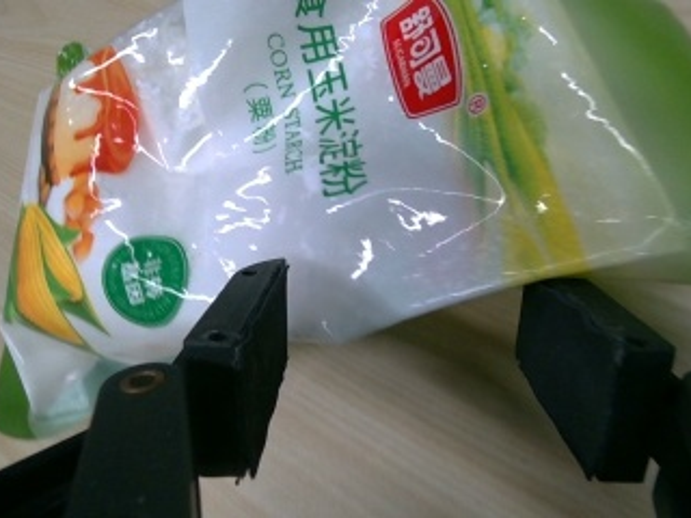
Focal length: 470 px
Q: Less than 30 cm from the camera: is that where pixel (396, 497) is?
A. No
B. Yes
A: B
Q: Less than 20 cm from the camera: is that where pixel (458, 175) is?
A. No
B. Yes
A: B
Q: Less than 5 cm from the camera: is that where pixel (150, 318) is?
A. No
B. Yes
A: A
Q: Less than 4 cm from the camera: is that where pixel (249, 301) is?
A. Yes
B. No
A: B
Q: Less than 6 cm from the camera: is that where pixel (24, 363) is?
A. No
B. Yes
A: A
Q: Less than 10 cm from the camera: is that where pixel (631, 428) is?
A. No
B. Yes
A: B
